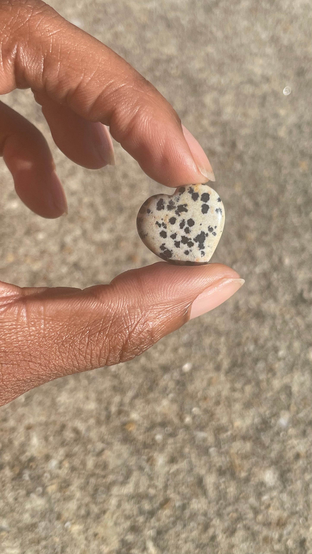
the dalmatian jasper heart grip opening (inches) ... 0.8
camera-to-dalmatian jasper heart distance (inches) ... 5.8
